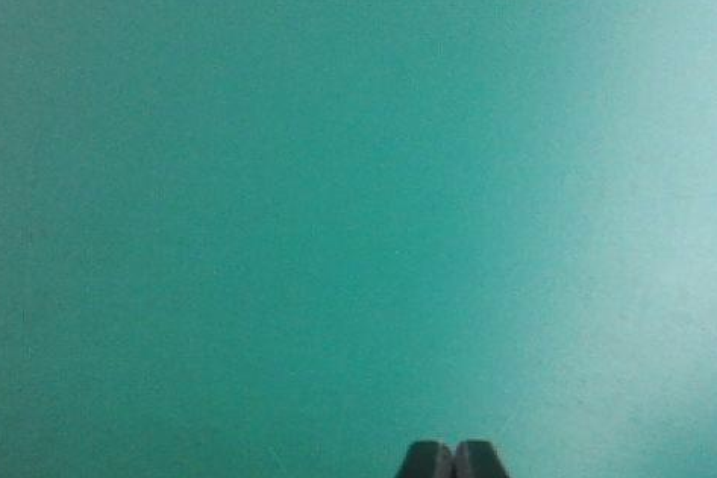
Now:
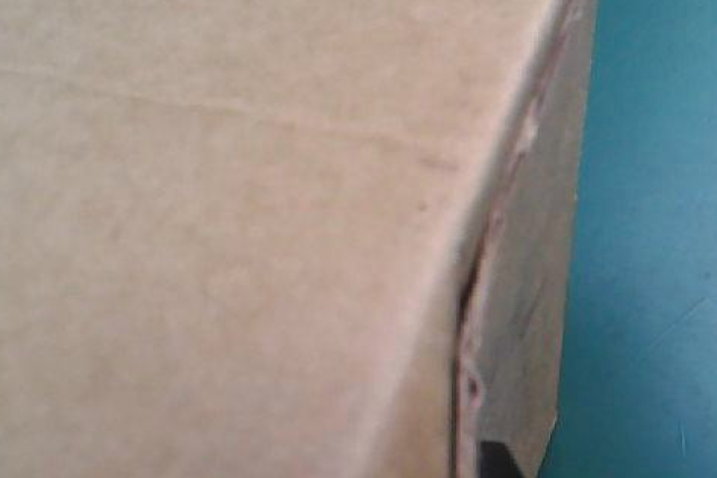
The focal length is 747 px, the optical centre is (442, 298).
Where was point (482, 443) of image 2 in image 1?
on the gripper
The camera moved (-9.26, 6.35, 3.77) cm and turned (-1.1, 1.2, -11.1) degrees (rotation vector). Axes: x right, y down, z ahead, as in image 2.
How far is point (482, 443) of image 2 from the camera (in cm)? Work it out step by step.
In image 1: it moves with the camera, so can't triangulate
Estimated depth: about 11.6 cm
